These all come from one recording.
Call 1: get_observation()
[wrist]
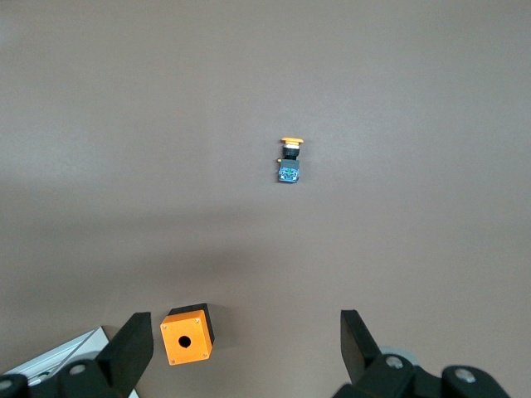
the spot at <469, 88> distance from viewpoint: 57.0 cm
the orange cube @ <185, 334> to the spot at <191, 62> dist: 48.0 cm
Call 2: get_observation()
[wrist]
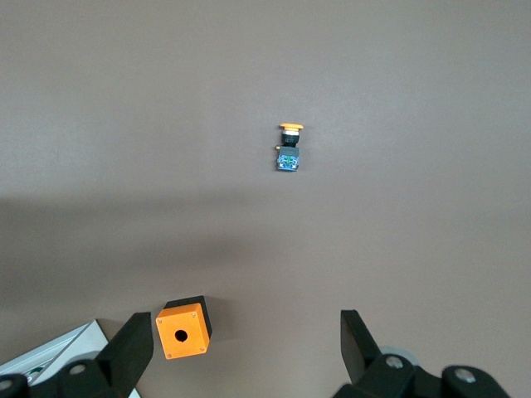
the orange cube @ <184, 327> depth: 53.8 cm
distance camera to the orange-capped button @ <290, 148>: 52.8 cm
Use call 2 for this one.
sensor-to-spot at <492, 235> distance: 57.6 cm
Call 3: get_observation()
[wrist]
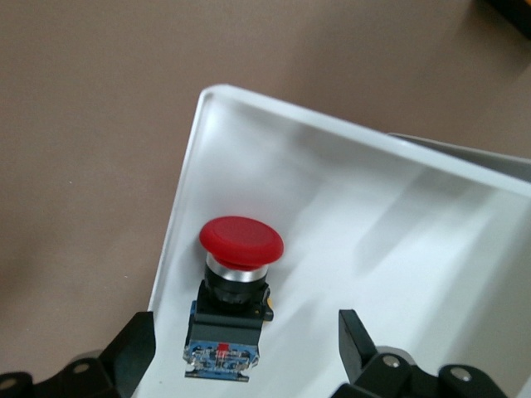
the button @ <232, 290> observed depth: 19.0 cm
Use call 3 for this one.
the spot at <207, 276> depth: 19.7 cm
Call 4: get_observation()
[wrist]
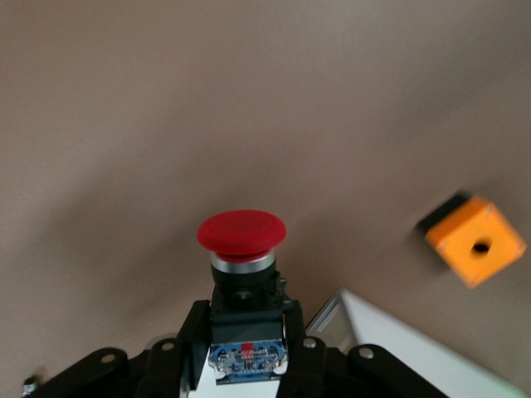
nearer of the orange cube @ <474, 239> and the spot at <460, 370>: the orange cube @ <474, 239>
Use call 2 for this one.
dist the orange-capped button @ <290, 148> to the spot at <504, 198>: 39.6 cm
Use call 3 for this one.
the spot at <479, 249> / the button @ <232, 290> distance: 15.3 cm
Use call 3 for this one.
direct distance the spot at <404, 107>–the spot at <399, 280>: 17.4 cm
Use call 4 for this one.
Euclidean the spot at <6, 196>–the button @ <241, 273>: 46.0 cm
